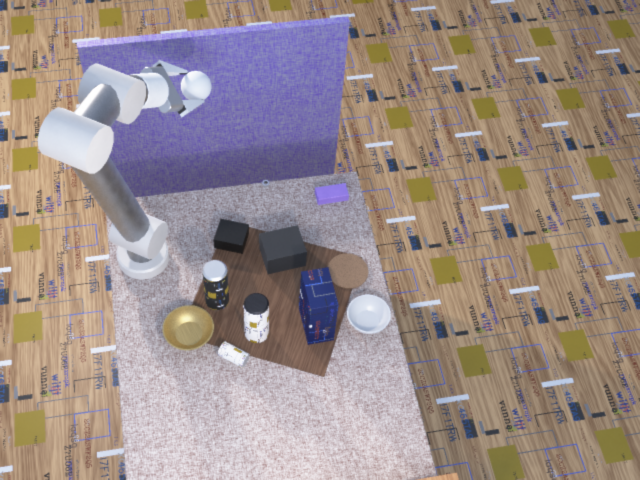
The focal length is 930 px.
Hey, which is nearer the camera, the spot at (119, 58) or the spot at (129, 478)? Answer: the spot at (129, 478)
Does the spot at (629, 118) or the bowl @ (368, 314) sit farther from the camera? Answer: the spot at (629, 118)
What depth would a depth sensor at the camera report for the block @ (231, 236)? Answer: 2.15 meters
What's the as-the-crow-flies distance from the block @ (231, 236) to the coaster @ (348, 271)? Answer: 0.28 meters
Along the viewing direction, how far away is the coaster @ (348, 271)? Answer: 2.15 meters
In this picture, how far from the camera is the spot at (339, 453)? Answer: 1.91 meters
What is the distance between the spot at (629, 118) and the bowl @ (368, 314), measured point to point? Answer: 2.03 meters
